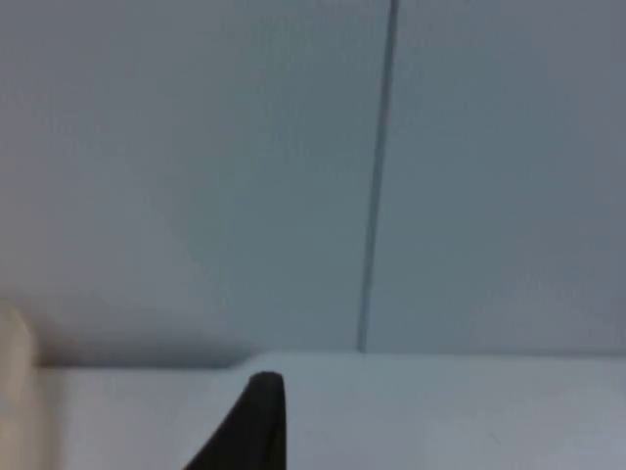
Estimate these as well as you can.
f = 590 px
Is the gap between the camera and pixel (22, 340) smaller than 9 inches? No
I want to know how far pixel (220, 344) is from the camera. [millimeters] About 696 millimeters
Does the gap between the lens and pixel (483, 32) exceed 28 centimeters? Yes
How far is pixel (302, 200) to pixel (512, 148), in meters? About 0.191 meters
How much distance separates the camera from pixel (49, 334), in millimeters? About 685 millimeters
